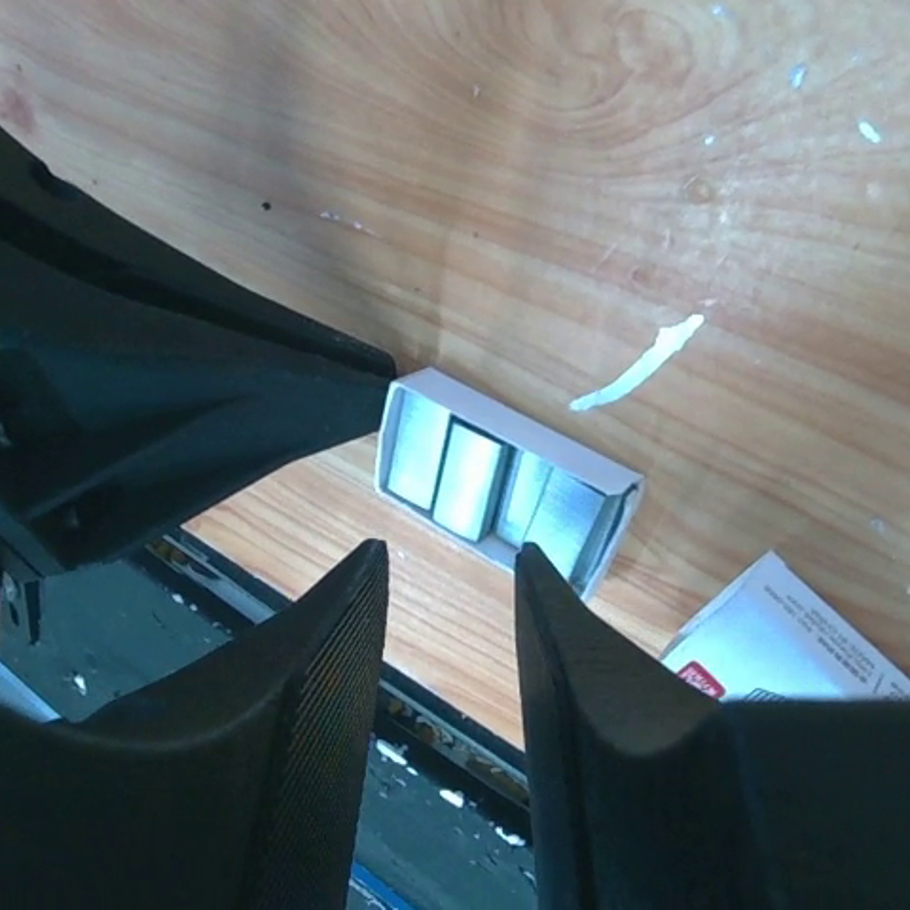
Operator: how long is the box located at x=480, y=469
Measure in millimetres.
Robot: 57 mm.
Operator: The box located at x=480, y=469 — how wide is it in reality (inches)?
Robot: Roughly 1.2 in.
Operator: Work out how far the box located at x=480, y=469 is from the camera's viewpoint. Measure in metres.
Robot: 0.173 m from the camera.
